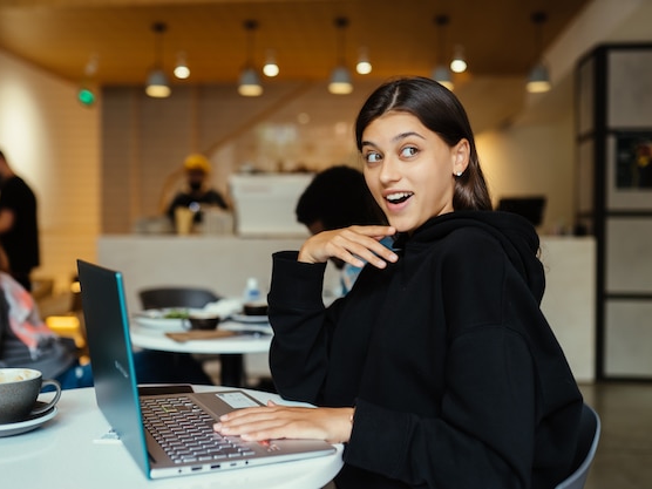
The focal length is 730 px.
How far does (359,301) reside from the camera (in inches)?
53.7

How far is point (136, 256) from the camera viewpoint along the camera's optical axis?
5.45 metres

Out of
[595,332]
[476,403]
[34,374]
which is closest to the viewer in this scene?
[476,403]

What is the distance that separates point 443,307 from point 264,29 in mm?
5871

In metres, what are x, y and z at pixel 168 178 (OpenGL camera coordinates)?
(-2.13, 0.89, -9.85)

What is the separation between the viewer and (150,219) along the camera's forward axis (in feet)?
18.9

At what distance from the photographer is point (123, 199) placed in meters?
9.71

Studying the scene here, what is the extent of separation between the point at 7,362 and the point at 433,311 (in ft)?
5.70

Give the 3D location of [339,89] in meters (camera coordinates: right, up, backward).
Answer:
(0.12, 1.39, -6.54)

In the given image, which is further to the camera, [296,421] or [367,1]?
[367,1]

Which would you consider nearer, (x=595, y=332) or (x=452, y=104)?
(x=452, y=104)

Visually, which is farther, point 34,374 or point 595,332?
point 595,332

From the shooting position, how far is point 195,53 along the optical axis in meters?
7.62

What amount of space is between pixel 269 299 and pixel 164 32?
5.86 metres

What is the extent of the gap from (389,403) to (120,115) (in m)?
9.16

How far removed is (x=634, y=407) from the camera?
4626 mm

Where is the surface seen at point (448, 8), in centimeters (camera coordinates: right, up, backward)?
(99, 191, -593)

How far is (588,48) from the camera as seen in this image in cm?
578

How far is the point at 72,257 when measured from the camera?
10.4m

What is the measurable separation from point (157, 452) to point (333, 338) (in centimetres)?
48

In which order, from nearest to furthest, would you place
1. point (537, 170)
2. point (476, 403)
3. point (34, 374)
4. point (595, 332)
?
point (476, 403), point (34, 374), point (595, 332), point (537, 170)

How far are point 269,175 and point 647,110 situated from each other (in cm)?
287

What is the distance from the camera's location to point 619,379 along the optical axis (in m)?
5.51
